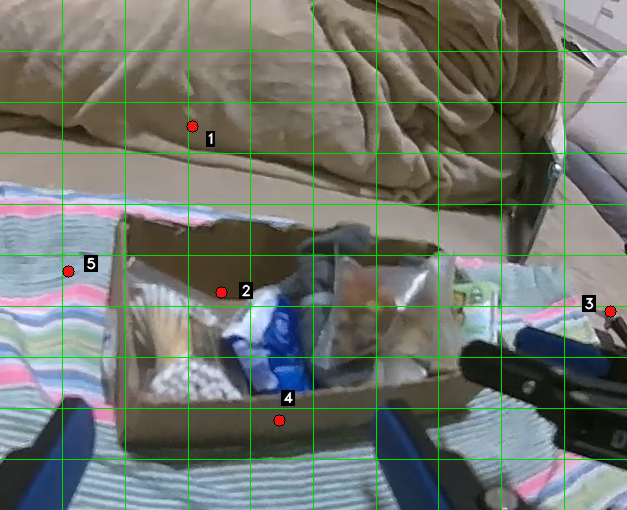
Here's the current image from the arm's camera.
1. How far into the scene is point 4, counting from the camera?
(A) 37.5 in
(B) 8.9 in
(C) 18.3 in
(B) 8.9 in
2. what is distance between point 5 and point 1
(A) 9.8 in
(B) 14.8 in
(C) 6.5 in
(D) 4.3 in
(A) 9.8 in
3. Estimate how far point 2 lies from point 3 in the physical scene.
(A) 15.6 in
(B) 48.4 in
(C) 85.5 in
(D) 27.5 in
(D) 27.5 in
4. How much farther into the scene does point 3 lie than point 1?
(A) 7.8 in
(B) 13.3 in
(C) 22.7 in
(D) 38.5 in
(A) 7.8 in
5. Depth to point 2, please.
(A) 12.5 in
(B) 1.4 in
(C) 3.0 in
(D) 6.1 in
(A) 12.5 in
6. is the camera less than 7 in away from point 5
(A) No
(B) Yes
(A) No
